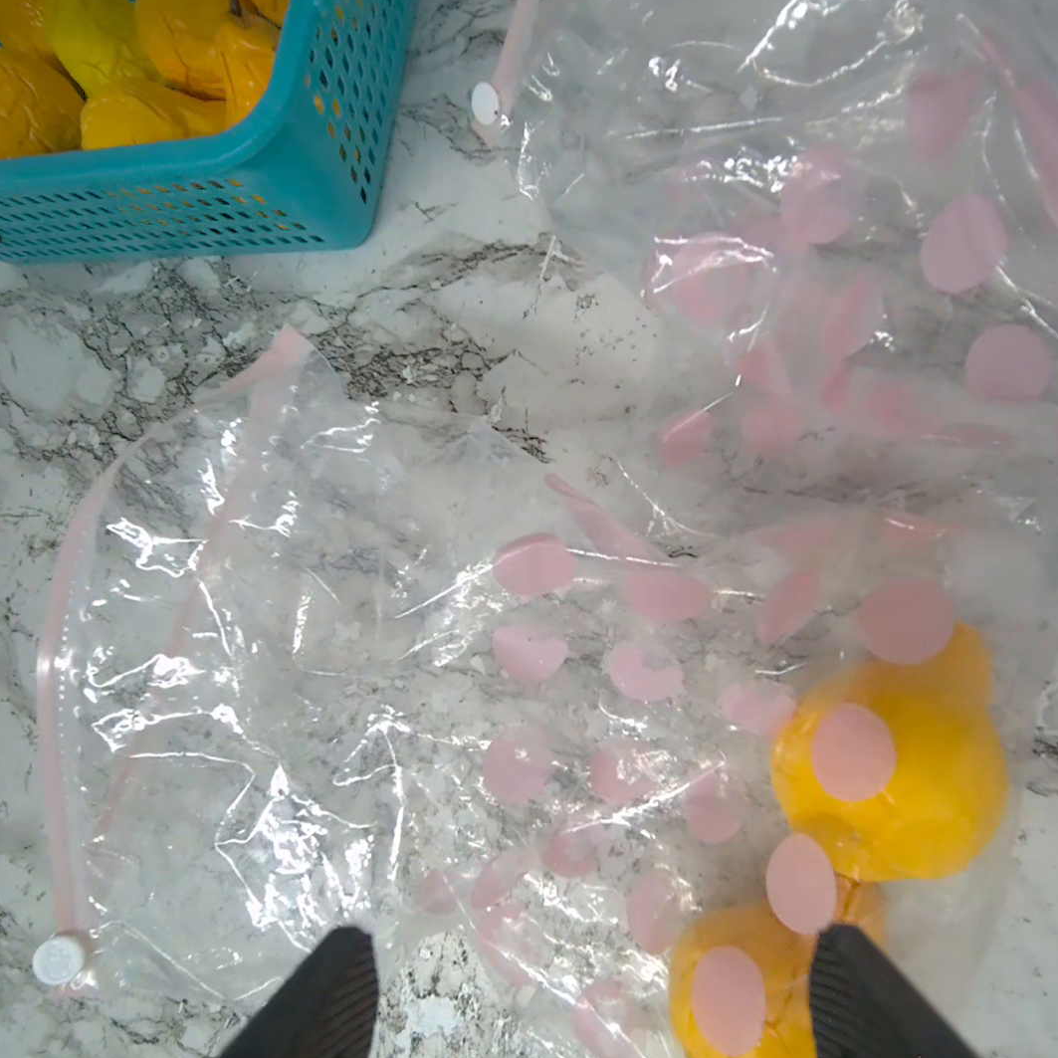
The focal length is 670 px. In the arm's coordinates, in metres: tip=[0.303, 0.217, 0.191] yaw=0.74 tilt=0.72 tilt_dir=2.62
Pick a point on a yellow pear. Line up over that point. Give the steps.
Yellow pear: pixel (898, 758)
Spot straight below the gripper: (695, 826)
Error right in the picture ≈ 0.063 m
Error up in the picture ≈ 0.026 m
Picture right, in the arm's axes = (cos(yaw), sin(yaw)) = (cos(0.74), sin(0.74)) = (0.738, 0.674)
Picture up, in the arm's axes = (-sin(yaw), cos(yaw)) = (-0.674, 0.738)
Move = error right · picture right + error up · picture up = 0.063 · (0.738, 0.674) + 0.026 · (-0.674, 0.738) = (0.029, 0.062) m
Goal = tip + move = (0.303, 0.217) + (0.029, 0.062) = (0.332, 0.279) m
Distance to move = √(0.029² + 0.062²) = 0.068 m
Already lined up (within 0.02 m)? 0.068 ≥ 0.02, so no
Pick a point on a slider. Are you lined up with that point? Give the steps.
Slider: pixel (59, 958)
Spot straight below the gripper: (695, 826)
Error right in the picture ≈ -0.204 m
Error up in the picture ≈ -0.038 m
Picture right, in the arm's axes = (cos(yaw), sin(yaw)) = (cos(0.74), sin(0.74)) = (0.738, 0.674)
Picture up, in the arm's axes = (-sin(yaw), cos(yaw)) = (-0.674, 0.738)
Move = error right · picture right + error up · picture up = -0.204 · (0.738, 0.674) + (-0.038) · (-0.674, 0.738) = (-0.125, -0.166) m
Goal = tip + move = (0.303, 0.217) + (-0.125, -0.166) = (0.178, 0.051) m
Distance to move = √((-0.125)² + (-0.166)²) = 0.208 m
Lined up (within 0.02 m)? 0.208 ≥ 0.02, so no
